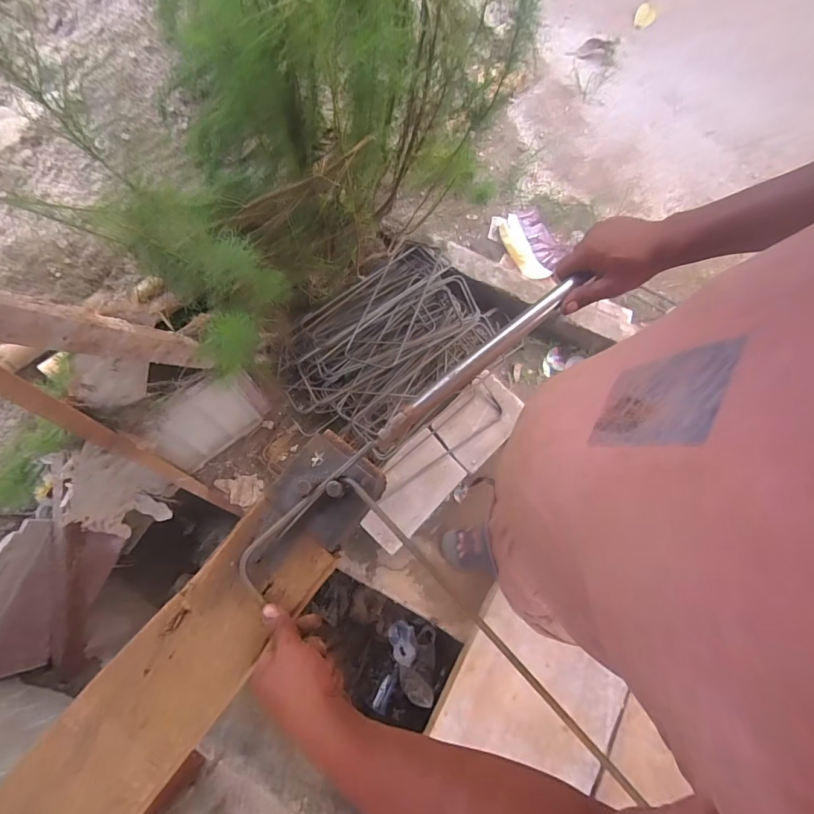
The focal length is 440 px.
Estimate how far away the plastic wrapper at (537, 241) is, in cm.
155.2
